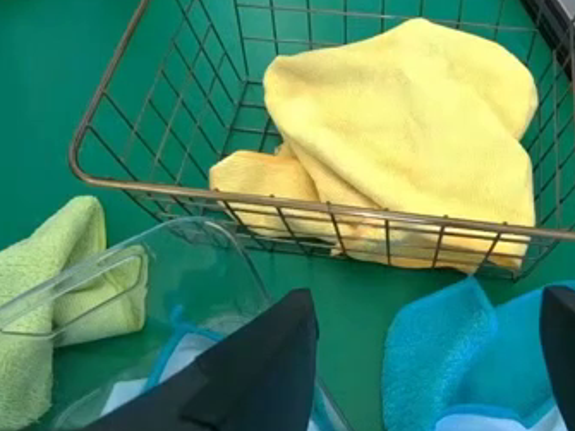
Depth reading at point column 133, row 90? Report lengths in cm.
50.2 cm
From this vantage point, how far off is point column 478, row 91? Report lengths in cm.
36.4 cm
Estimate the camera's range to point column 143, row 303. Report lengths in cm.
39.8 cm
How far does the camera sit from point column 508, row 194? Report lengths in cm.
33.9 cm
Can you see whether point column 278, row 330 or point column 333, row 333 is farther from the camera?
Point column 333, row 333
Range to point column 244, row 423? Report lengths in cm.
6.5 cm
